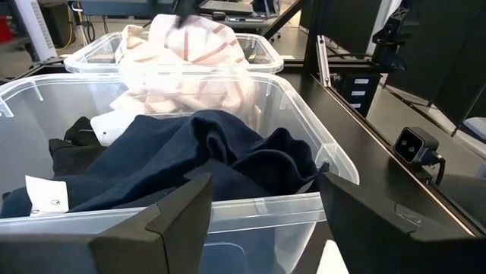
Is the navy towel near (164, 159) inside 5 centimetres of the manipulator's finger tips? no
